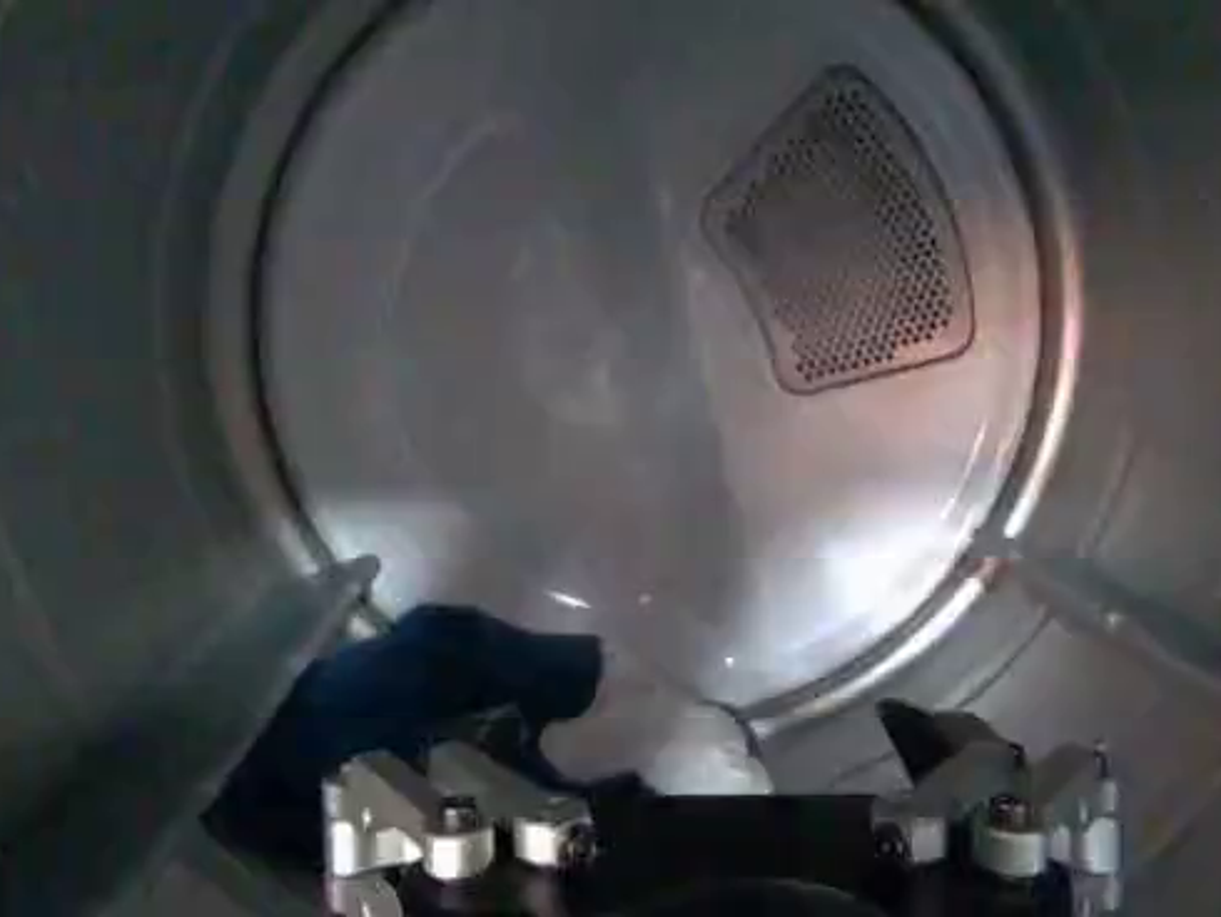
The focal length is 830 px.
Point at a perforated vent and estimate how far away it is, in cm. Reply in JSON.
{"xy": [843, 240], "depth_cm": 4.9}
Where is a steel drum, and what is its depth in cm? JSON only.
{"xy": [606, 375], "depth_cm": 5.1}
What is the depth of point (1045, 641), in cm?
4.4
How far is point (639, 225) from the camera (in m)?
0.049
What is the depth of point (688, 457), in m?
0.052
